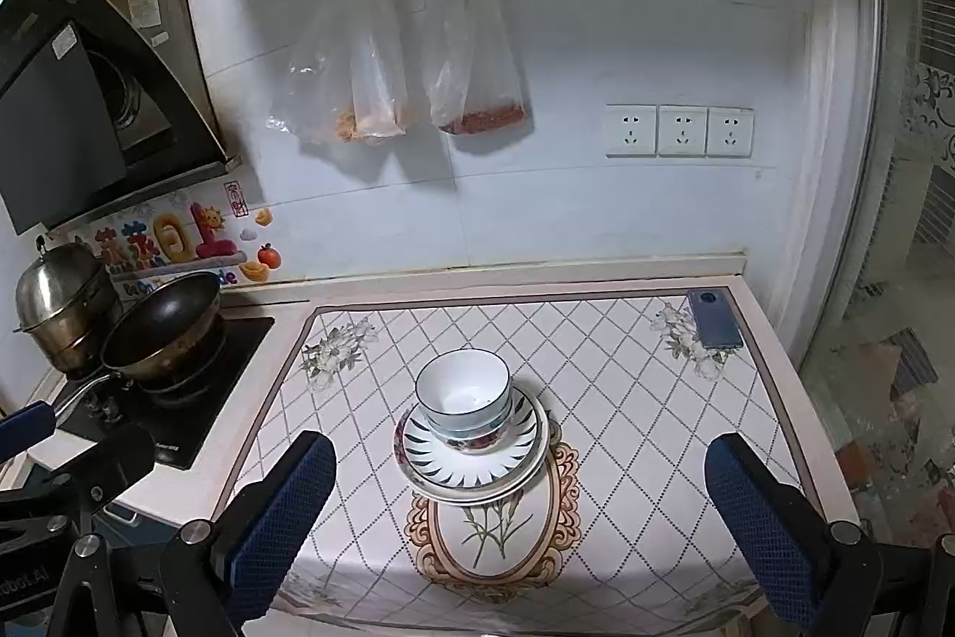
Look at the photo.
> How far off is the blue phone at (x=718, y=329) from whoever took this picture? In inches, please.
28.7 in.
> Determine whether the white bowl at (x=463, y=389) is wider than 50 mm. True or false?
True.
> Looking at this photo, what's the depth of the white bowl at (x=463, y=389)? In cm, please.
57.4 cm.
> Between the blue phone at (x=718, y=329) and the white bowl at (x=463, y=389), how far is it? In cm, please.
45.3 cm.
